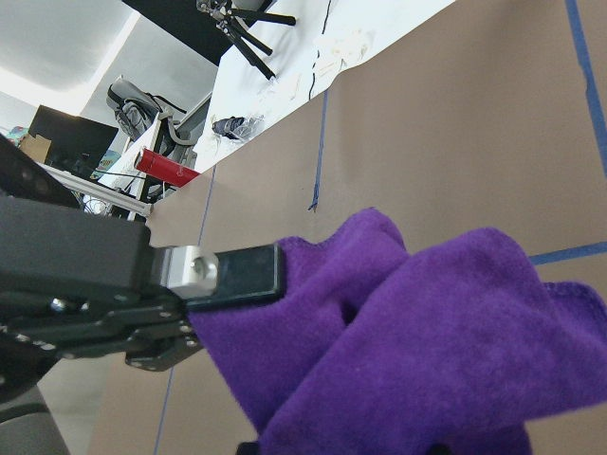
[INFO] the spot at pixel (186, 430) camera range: 787 millimeters
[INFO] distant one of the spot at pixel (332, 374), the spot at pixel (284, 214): the spot at pixel (284, 214)
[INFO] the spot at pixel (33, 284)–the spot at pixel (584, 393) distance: 179 millimeters
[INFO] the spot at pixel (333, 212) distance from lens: 665 millimeters
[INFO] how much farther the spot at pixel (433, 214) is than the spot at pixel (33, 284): 372 millimeters
